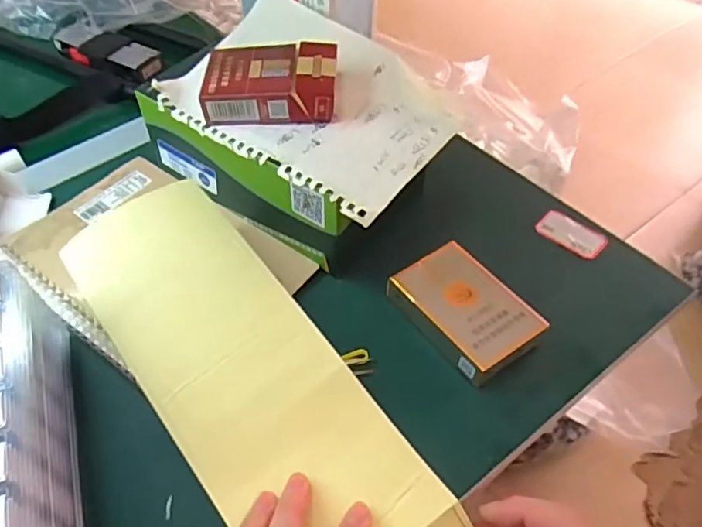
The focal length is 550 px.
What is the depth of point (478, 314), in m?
0.348
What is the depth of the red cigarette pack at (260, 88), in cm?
38.1
